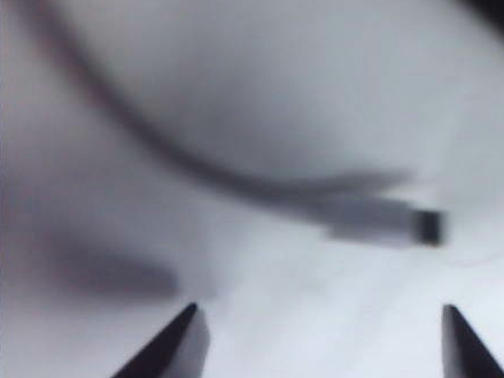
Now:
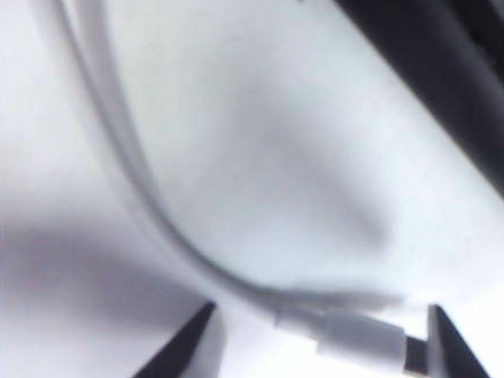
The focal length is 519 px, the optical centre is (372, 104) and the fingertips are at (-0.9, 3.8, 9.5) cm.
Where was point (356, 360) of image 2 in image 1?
[365, 241]
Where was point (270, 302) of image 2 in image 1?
[268, 196]
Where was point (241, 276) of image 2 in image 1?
[231, 170]
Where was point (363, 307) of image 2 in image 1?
[373, 188]
